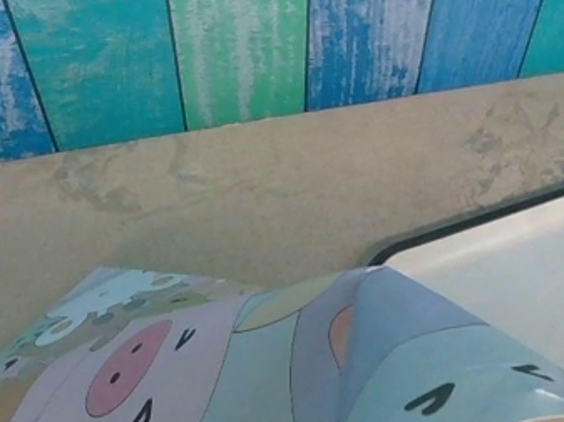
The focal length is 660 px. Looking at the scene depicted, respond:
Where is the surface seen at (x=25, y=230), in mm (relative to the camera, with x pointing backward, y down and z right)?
(-430, 13, -163)

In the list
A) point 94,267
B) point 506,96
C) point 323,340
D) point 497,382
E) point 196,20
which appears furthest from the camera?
point 506,96

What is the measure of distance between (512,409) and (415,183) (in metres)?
0.384

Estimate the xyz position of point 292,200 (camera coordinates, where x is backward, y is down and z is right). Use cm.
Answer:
(-44.9, -0.7, 0.7)

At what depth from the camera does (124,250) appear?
421 millimetres

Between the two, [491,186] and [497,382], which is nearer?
[497,382]

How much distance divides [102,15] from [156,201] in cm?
12.2

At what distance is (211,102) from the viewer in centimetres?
50.1

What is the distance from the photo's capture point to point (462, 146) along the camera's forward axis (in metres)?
0.484

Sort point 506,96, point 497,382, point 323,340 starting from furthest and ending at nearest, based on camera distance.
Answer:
point 506,96
point 323,340
point 497,382

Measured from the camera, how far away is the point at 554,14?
520mm

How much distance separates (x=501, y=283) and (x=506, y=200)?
0.077m

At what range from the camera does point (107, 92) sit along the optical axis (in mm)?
475

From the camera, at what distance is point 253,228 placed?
0.433 m

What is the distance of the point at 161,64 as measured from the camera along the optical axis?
1.538ft

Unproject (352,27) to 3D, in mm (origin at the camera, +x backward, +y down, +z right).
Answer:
(-485, -132, 52)

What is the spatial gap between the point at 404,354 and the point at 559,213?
364mm

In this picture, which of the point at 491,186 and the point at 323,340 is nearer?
the point at 323,340

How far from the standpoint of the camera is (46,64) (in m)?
0.448

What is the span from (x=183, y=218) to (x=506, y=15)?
296mm

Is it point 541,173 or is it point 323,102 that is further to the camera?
point 323,102

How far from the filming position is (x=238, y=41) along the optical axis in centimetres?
47.0

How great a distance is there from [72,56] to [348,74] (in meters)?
0.200
